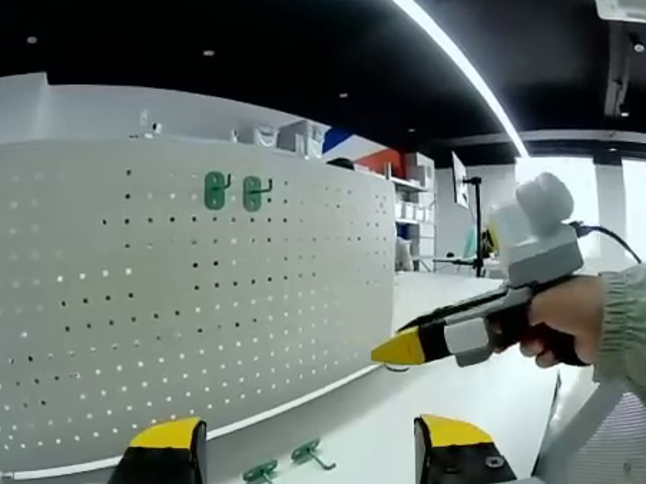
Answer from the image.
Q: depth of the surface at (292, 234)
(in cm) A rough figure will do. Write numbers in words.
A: Forty-one centimetres.
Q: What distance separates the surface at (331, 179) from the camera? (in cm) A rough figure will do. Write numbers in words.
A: Forty-seven centimetres.
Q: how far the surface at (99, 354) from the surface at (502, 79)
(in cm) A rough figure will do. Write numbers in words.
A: Three hundred ninety-six centimetres.
